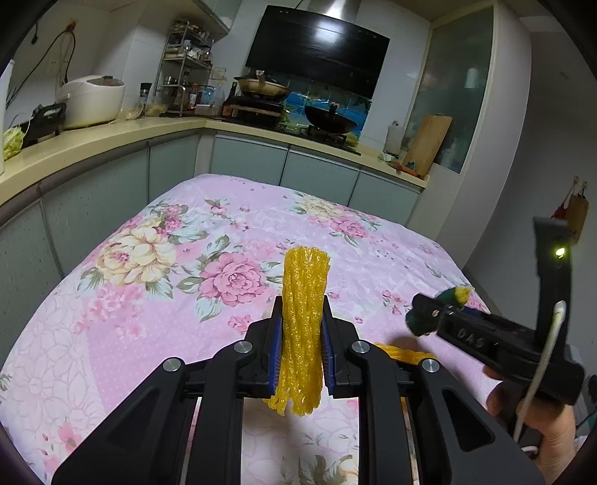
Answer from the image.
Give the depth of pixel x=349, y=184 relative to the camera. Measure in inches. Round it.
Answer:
roughly 43 inches
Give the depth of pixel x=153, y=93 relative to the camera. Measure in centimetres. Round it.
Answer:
roughly 85 centimetres
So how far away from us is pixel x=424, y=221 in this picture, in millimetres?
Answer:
roughly 1053 millimetres
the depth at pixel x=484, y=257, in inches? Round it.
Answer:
roughly 72 inches
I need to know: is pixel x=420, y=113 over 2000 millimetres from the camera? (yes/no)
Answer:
no
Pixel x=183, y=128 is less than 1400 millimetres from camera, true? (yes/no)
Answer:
yes
